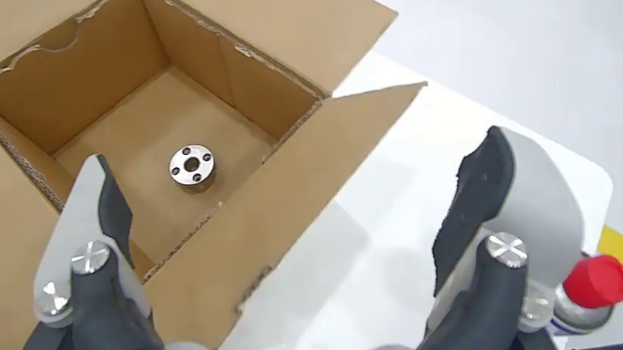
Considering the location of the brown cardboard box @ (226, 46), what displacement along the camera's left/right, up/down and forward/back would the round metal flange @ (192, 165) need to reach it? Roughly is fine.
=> Right by 56 mm, up by 140 mm, back by 54 mm.
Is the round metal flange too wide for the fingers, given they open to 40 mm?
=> Yes.
